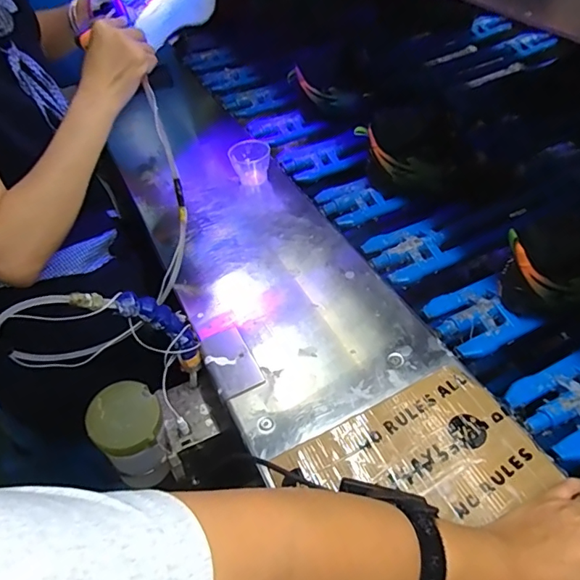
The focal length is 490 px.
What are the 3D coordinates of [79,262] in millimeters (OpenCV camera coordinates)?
(-340, -45, 786)

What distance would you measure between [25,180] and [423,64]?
0.930 m

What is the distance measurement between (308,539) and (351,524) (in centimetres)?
3.2

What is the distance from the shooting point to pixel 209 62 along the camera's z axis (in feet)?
4.064

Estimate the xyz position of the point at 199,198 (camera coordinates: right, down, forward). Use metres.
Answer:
(-0.141, -0.143, 0.760)

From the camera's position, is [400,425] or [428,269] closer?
[400,425]

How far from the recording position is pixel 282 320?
580mm

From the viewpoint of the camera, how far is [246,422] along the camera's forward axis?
1.611 feet

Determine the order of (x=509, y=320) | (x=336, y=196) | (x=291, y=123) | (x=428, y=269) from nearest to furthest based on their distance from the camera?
(x=509, y=320), (x=428, y=269), (x=336, y=196), (x=291, y=123)

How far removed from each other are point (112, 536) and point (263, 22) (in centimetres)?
127.5

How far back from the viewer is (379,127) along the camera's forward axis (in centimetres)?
73.0

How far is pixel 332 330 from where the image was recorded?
1.842 ft

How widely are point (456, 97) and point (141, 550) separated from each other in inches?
41.71

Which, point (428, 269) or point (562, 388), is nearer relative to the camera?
point (562, 388)

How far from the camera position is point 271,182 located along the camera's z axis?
78.4 centimetres

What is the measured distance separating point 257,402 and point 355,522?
22.6 cm

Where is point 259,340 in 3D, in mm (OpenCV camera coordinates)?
(-36, 58, 562)

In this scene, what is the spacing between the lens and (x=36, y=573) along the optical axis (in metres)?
0.169

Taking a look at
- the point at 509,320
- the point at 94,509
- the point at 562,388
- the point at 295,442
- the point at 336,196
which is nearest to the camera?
the point at 94,509

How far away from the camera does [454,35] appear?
1204 mm

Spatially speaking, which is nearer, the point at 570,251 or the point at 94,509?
the point at 94,509

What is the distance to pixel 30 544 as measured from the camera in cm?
17.6

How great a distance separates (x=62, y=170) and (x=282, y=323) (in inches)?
12.24
